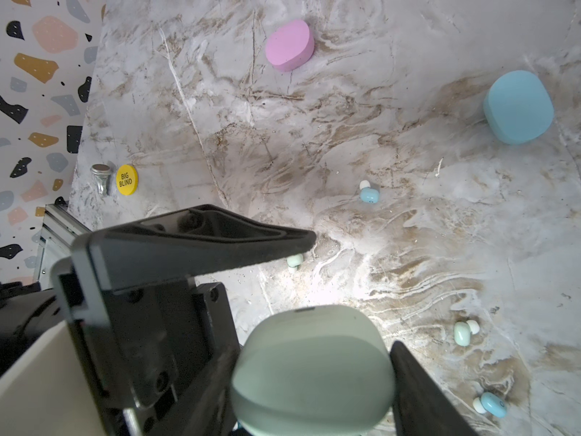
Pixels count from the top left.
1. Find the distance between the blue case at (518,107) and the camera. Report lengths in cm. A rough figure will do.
around 21 centimetres
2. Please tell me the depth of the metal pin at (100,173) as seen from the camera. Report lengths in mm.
around 430 millimetres
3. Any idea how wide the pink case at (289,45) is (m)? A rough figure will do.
around 0.06 metres
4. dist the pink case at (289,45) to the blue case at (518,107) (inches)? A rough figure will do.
around 10 inches
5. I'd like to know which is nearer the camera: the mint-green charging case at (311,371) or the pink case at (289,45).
the mint-green charging case
